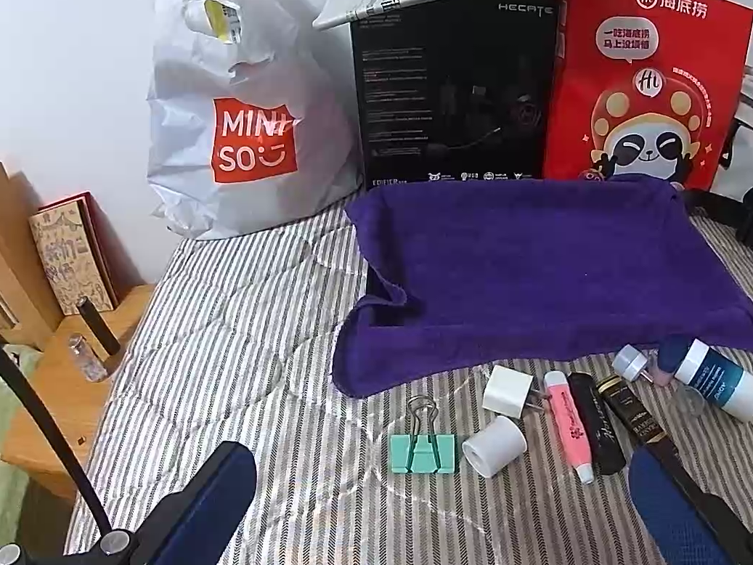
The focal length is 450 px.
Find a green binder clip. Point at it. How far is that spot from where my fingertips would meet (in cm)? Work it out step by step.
Where the fingertips would meet: pixel (441, 432), depth ≈ 13.1 cm
Green binder clip: pixel (420, 450), depth ≈ 27.7 cm
Ahead = object depth − fingertip depth = 27.7 − 13.1 = 14.6 cm
Right of the fingertips ≈ -1.4 cm
Down from the fingertips ≈ 5.1 cm
Straight-line distance = √(ahead² + right² + down²) = √(14.6² + (-1.4)² + 5.1²) = 15.5 cm
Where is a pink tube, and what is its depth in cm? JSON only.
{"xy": [569, 431], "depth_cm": 28.5}
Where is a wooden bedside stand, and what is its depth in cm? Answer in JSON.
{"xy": [73, 398], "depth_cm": 51.0}
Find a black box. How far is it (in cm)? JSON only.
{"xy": [452, 77], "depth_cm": 41.3}
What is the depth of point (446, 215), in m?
0.458
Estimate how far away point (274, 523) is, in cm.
25.1
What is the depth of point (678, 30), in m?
0.353
